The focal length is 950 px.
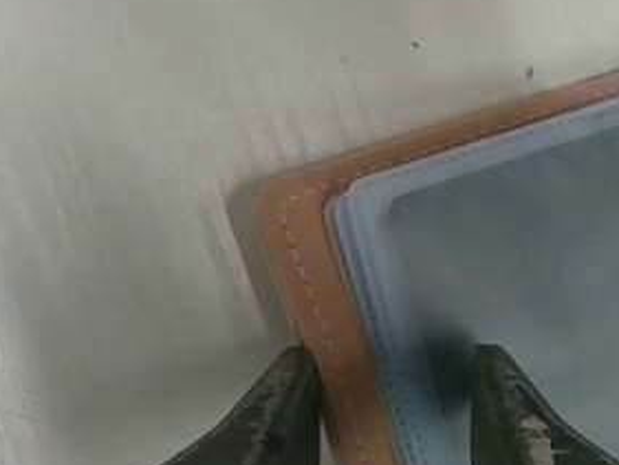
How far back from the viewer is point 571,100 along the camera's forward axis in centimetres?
16.1

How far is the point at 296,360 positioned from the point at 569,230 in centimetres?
5.3

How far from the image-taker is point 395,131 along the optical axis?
0.156 m

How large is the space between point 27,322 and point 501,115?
0.082 meters

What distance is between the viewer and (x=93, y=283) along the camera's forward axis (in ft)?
0.477

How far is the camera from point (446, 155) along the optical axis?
151 mm

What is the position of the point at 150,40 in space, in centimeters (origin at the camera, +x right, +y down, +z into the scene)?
(-2.3, -2.9, 14.6)

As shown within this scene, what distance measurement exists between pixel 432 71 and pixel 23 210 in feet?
0.221

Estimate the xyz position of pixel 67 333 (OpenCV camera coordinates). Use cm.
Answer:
(-3.5, 1.5, 14.5)

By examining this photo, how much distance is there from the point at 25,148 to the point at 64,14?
0.020m

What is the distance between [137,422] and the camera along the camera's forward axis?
0.148 m

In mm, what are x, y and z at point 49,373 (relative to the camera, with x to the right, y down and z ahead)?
(-38, 21, 145)

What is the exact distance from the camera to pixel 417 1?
0.155 meters

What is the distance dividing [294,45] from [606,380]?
7.7 cm

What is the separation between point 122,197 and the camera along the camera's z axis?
0.146 meters

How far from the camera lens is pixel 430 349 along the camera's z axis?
15.1cm

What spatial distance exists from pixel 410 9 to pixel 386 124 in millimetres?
19

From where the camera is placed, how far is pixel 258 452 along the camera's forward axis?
10.0 centimetres
